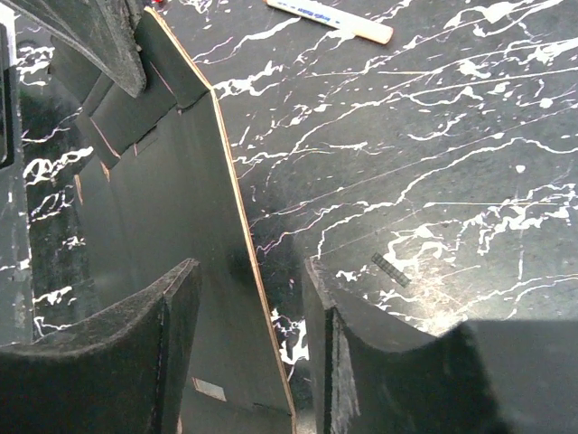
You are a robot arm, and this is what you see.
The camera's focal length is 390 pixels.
range to point (x=572, y=309) = 23.8 cm
camera proximity point (x=52, y=89) vs point (x=293, y=190) = Point (x=293, y=190)
point (x=119, y=42) depth value = 14.1 cm
measured depth of point (x=347, y=130) = 30.3 cm
point (x=235, y=211) distance to camera = 13.7 cm
point (x=235, y=211)–point (x=572, y=309) distance = 22.0 cm
point (x=44, y=191) depth (from camera) = 37.5 cm
